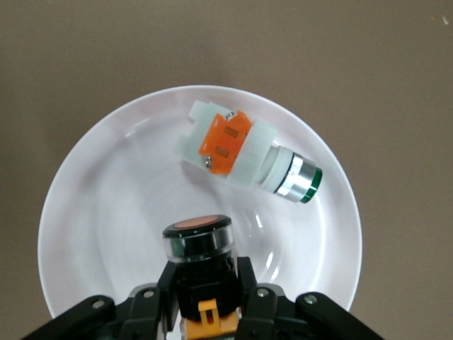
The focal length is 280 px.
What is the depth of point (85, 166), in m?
0.161
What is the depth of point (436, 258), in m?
0.178
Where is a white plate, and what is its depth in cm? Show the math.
Position in the image: (122, 185)
Endpoints: (45, 203), (352, 195)
Apparent span = √((352 − 45)² + (203 − 195)²) = 307 px
True span ≈ 17.6 cm
Depth = focal length × true span ÷ apparent span = 280 × 17.6 ÷ 307 = 16.1 cm
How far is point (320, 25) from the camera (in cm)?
17.8
